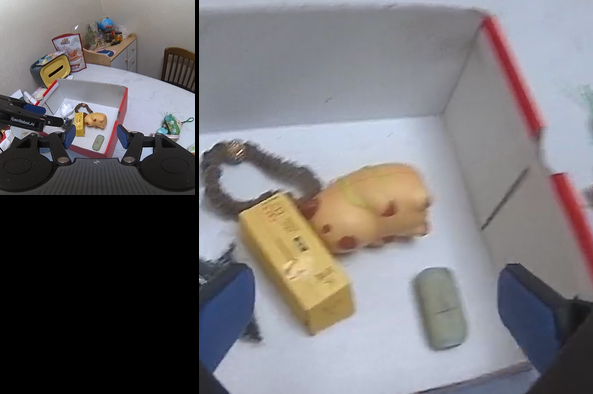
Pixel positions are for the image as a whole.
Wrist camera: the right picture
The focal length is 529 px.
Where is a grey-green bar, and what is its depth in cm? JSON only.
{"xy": [442, 309], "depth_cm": 29.8}
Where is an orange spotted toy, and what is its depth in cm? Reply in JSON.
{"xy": [374, 206], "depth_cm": 29.7}
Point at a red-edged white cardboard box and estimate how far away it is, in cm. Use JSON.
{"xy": [504, 65], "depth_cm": 30.2}
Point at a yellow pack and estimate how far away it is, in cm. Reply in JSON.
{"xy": [296, 259], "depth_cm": 28.2}
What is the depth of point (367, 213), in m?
0.30
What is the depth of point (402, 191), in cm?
30.3
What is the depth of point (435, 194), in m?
0.36
